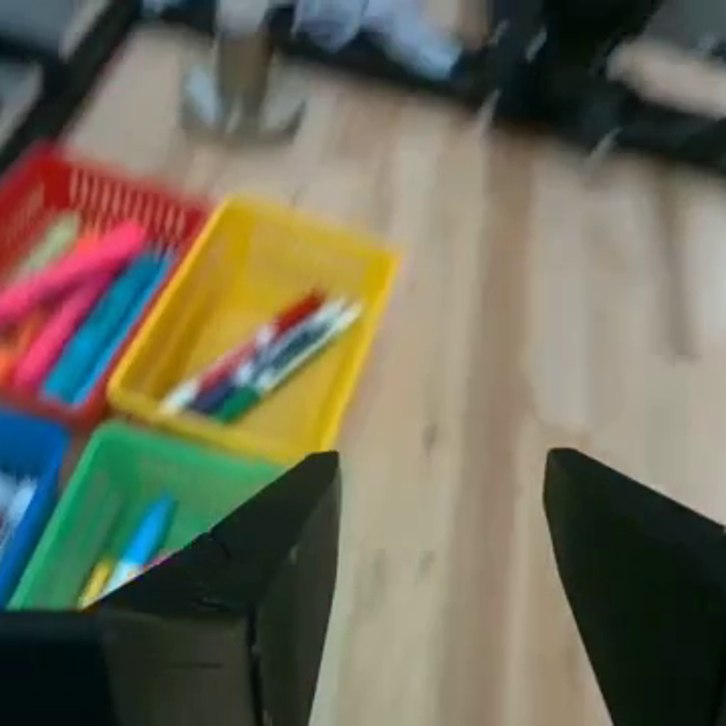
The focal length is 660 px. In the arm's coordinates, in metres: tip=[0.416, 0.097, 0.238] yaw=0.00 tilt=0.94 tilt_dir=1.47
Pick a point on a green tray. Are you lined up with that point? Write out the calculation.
Green tray: pixel (136, 466)
Spot straight below the gripper: (344, 694)
Offset right in the image ≈ -0.109 m
Offset up in the image ≈ 0.094 m
Image right, in the arm's axes = (cos(yaw), sin(yaw)) = (cos(0.00), sin(0.00)) = (1.000, 0.000)
Image up, in the arm's axes = (-sin(yaw), cos(yaw)) = (0.000, 1.000)
Move = offset right × image right + offset up × image up = -0.109 × (1.000, 0.000) + 0.094 × (0.000, 1.000) = (-0.109, 0.094) m
New position = tip + move = (0.416, 0.097) + (-0.109, 0.094) = (0.307, 0.191) m
Distance to move = √((-0.109)² + 0.094²) = 0.144 m
Lined up (within 0.02 m)? 0.144 ≥ 0.02, so no
